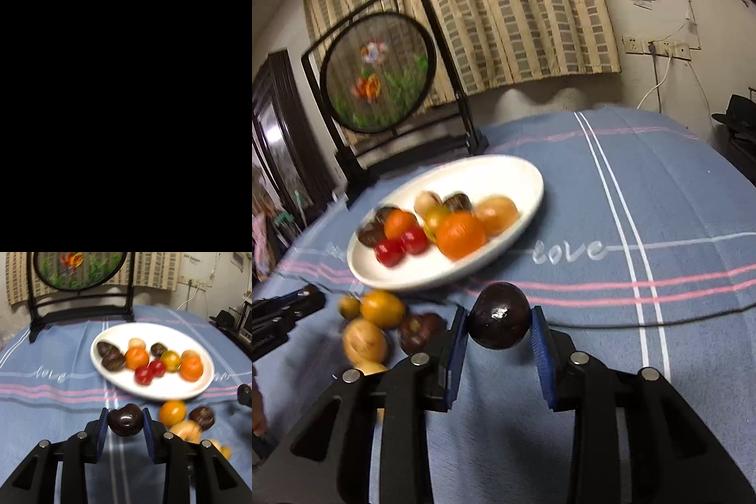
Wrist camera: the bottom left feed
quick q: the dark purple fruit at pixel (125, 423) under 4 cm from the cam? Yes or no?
No.
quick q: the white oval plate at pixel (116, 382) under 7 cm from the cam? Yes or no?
No.
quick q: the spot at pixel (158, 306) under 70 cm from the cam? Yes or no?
No.
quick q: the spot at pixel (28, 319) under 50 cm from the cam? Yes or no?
No.
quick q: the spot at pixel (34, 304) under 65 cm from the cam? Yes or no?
Yes.
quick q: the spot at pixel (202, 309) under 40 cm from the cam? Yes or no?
No.
